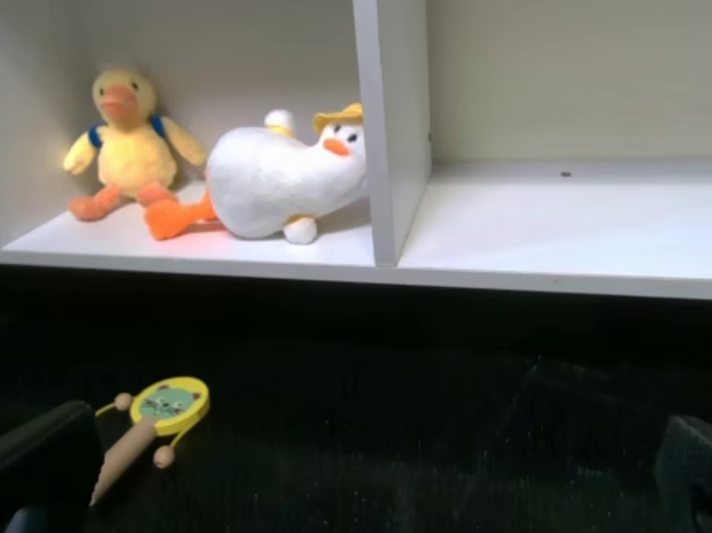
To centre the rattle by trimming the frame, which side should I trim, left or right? Right.
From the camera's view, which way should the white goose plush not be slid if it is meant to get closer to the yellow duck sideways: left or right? Right.
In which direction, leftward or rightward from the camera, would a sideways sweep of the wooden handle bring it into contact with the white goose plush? Rightward.
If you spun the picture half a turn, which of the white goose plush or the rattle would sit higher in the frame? The rattle.
